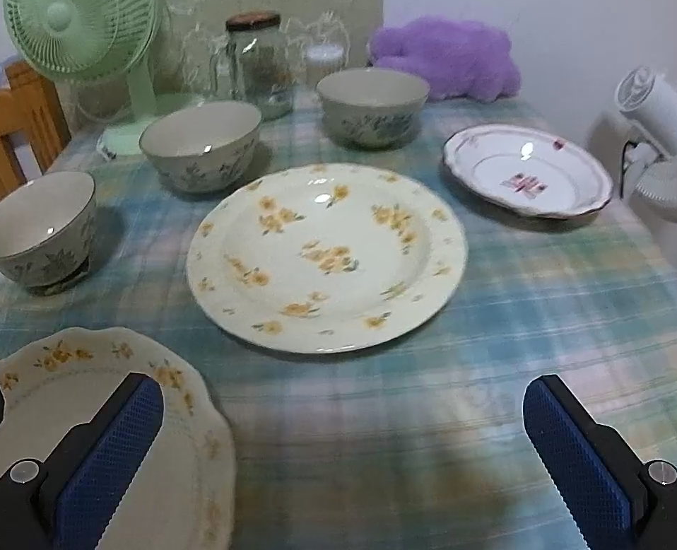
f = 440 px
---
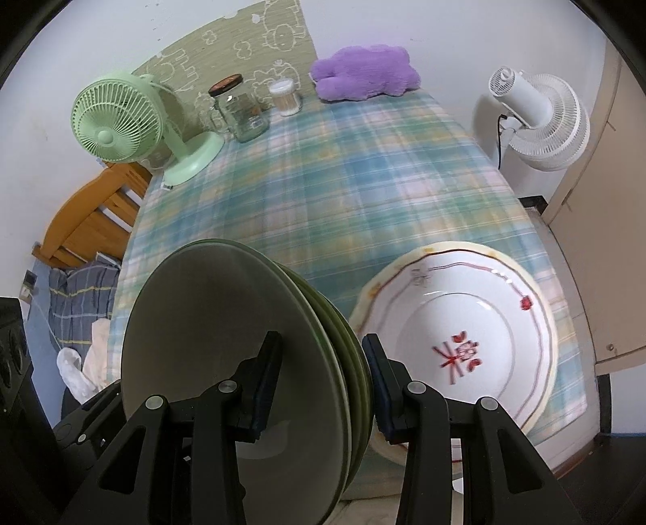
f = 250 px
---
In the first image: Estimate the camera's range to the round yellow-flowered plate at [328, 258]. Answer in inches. 13.4 in
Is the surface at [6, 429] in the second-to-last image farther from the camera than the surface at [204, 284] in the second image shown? yes
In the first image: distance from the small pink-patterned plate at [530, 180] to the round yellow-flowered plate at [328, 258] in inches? 9.2 in
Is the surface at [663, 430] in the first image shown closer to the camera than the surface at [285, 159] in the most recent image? yes
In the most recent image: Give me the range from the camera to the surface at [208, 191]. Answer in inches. 15.8 in
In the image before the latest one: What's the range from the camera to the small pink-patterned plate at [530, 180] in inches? 16.3 in
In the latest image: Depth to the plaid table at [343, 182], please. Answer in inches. 12.9 in
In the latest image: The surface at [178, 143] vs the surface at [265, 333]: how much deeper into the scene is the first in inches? 12.2 in
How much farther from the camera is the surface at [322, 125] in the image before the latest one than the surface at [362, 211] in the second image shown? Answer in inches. 8.9 in
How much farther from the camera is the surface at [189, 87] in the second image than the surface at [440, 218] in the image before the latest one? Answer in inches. 2.5 in
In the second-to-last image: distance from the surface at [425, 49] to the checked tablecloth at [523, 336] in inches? 17.4 in
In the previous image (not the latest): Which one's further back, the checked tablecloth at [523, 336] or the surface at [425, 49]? the surface at [425, 49]
